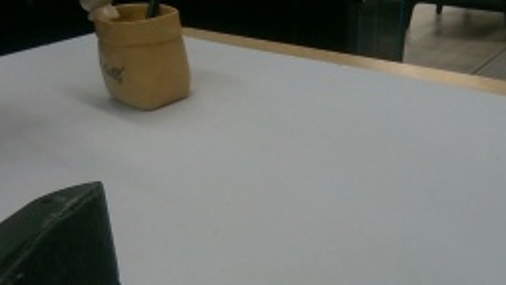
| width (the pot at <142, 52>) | 0.076 metres |
